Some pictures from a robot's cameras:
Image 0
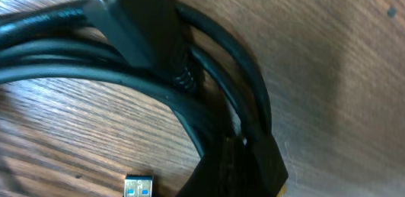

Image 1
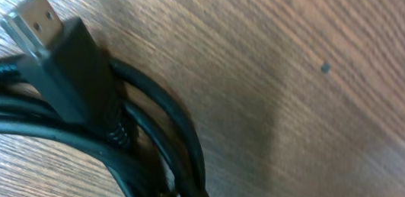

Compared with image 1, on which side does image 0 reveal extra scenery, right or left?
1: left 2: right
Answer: 1
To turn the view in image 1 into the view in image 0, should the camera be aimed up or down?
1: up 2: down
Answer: 2
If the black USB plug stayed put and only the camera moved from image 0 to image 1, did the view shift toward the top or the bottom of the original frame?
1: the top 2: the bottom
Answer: 1
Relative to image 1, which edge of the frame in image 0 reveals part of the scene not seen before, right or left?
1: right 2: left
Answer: 2
